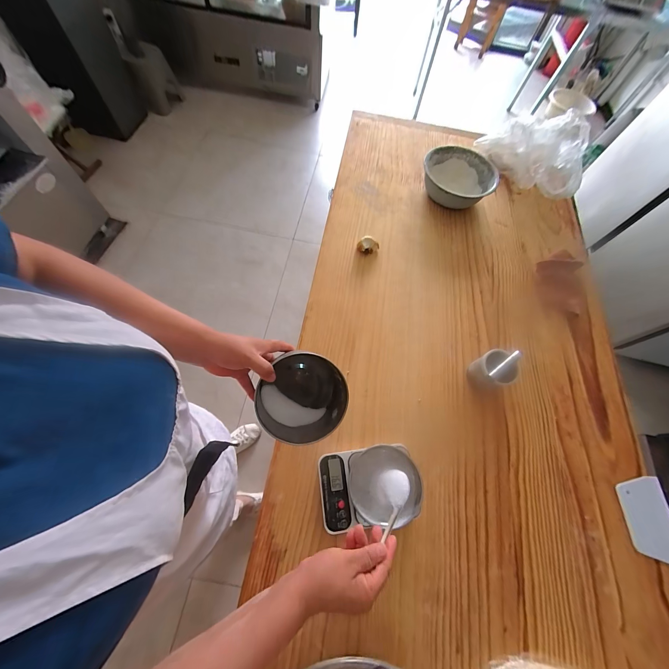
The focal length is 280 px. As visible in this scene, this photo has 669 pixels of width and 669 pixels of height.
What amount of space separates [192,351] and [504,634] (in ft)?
2.182

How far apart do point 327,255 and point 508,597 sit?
0.782 m

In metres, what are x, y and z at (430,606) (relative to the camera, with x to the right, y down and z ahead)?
(0.161, 0.457, 0.479)

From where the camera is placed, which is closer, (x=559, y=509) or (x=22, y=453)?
(x=22, y=453)

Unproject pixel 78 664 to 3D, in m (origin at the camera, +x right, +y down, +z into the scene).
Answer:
(-0.152, 0.196, 0.169)

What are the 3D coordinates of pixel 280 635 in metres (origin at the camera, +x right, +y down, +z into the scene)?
(-0.052, 0.294, 0.278)

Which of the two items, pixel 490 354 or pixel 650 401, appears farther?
pixel 650 401

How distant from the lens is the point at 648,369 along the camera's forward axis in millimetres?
1252

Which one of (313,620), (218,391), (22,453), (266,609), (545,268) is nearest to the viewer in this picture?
(22,453)

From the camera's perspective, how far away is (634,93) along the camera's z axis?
66.32 inches

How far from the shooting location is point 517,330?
2.254 ft

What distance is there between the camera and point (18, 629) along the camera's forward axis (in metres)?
0.144

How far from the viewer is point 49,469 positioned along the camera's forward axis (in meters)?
0.176

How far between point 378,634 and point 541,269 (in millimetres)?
865

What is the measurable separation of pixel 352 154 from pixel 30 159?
1.258 m

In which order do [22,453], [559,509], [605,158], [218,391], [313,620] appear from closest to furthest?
[22,453] → [313,620] → [559,509] → [218,391] → [605,158]

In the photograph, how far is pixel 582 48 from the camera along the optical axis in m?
1.717

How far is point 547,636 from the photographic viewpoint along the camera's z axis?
1.547 ft

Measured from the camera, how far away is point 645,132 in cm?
126.0

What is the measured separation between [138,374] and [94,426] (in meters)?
0.050

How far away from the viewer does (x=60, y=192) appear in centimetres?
121.4

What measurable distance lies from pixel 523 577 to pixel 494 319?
0.508m
